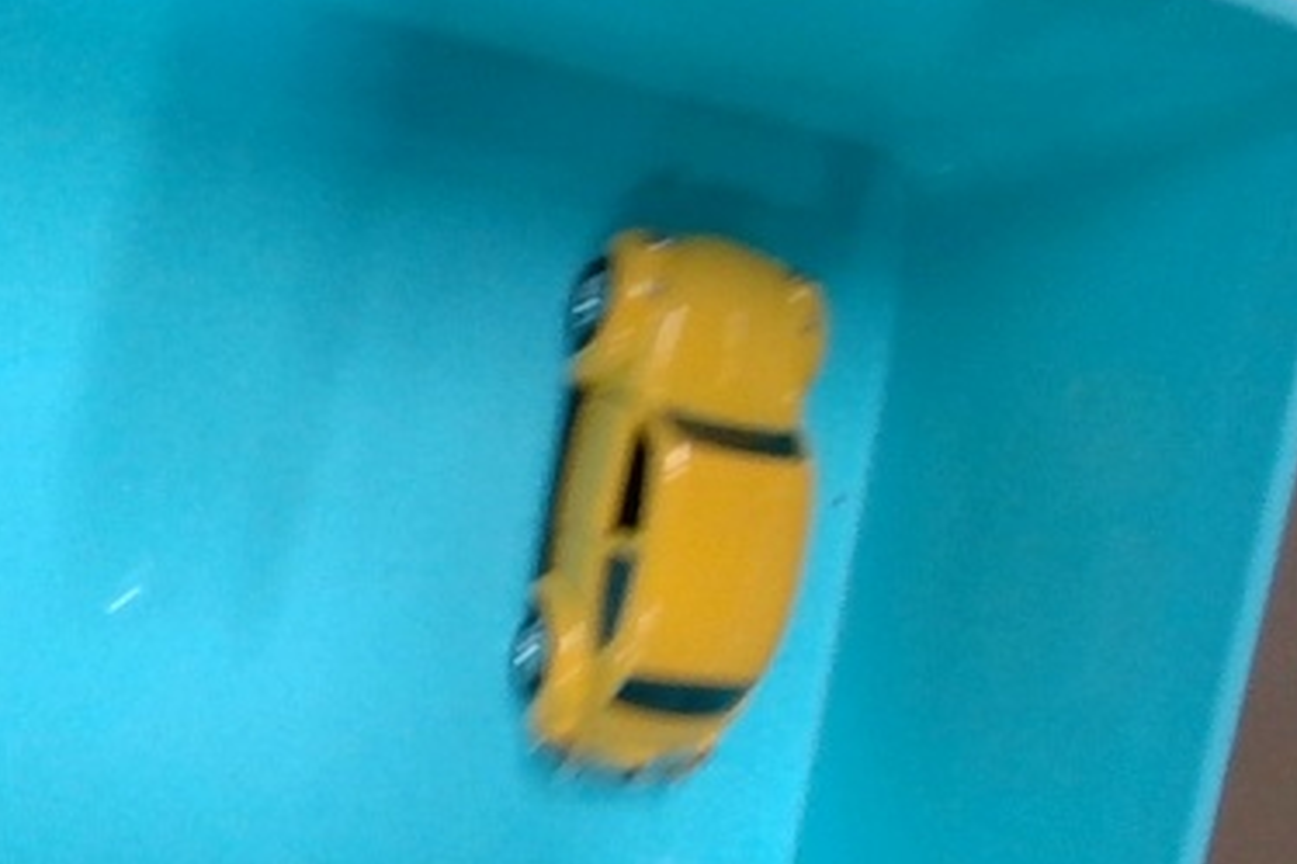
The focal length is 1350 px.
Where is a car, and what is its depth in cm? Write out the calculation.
Position in the image: (671, 497)
Edge pixels: (630, 776), (724, 239)
Size in pixels = √((724 - 630)² + (776 - 239)²) = 545 px
Real size ≈ 10.8 cm
Depth = focal length × real size / size in pixels = 1350 × 10.8 / 545 = 26.8 cm
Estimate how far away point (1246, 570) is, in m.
0.214
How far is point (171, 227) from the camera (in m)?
0.240
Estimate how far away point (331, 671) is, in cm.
26.4
